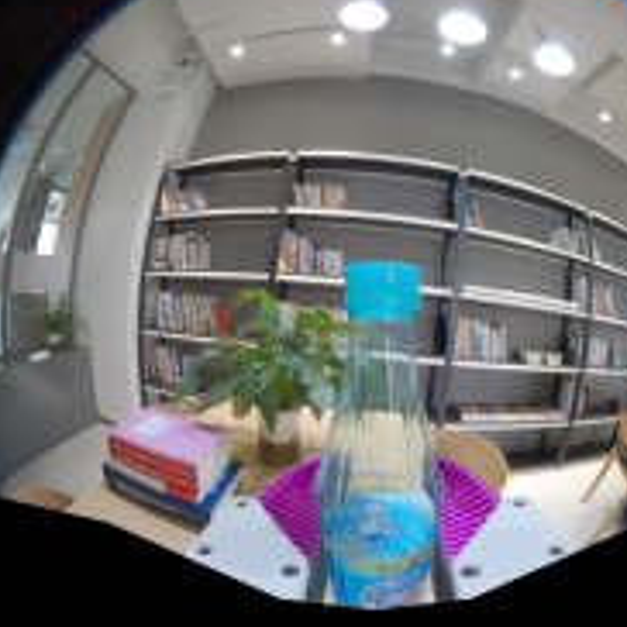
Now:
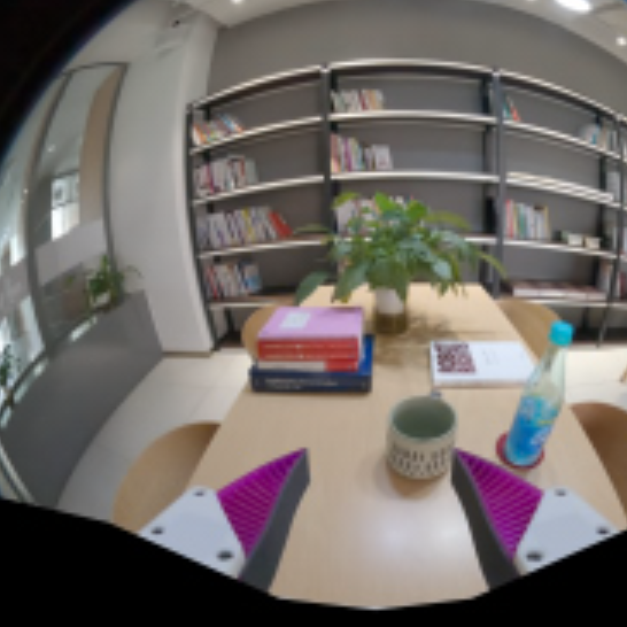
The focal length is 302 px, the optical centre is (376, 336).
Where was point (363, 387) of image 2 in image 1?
[202, 524]
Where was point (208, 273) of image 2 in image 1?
[149, 352]
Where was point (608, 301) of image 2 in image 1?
[569, 419]
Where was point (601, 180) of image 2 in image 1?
[567, 290]
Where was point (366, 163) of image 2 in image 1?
[316, 267]
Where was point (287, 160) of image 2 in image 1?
[242, 251]
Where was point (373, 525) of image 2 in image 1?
out of view
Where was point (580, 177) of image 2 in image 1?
[544, 288]
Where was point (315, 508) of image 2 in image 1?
out of view
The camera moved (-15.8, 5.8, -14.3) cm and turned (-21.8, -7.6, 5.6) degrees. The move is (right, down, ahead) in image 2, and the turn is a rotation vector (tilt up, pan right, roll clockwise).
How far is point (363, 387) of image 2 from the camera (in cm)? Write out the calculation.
Same point in image 1: (202, 524)
Lens distortion: too large to triangulate
Depth ≈ 58.2 cm
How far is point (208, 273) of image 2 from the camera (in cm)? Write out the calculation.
Same point in image 1: (149, 352)
Lens distortion: too large to triangulate
Depth ≈ 213.4 cm
